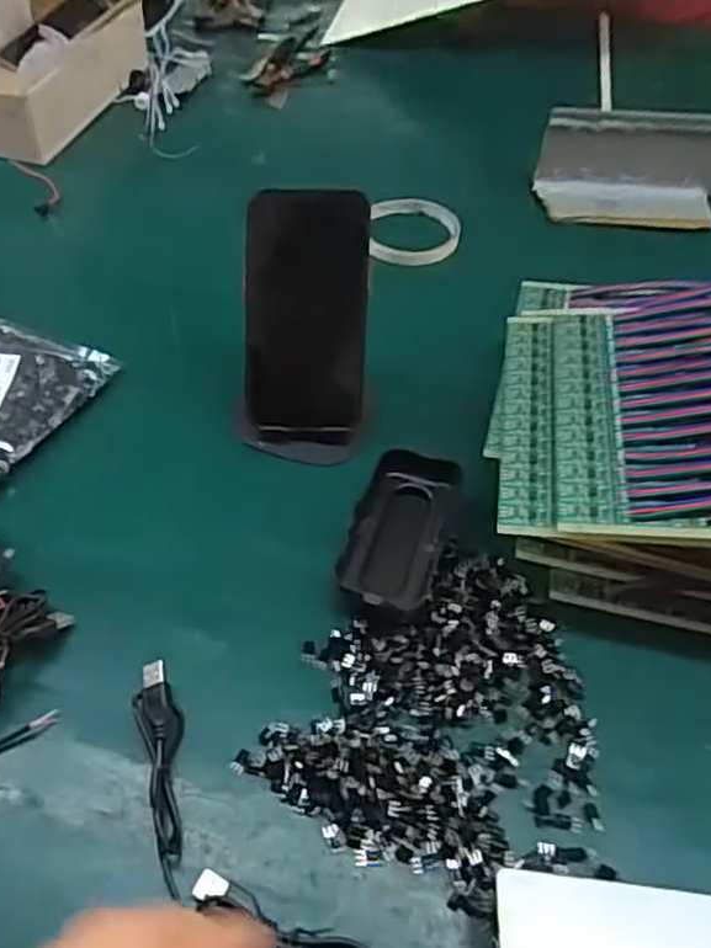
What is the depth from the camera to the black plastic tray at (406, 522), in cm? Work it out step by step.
Edge pixels: (423, 454), (372, 608)
Real size across the line of sight ≈ 9.4 cm
Size in the image = √((423 - 372)² + (608 - 454)²) = 162 px
Focal length ≈ 790 px
Distance = focal length × real size / size in the image = 790 × 9.4 / 162 = 45.8 cm
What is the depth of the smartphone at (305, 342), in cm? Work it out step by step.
Edge pixels: (306, 188), (305, 461)
Real size across the line of sight ≈ 17.1 cm
Size in the image = √((306 - 305)² + (461 - 188)²) = 273 px
Distance = focal length × real size / size in the image = 790 × 17.1 / 273 = 49.5 cm
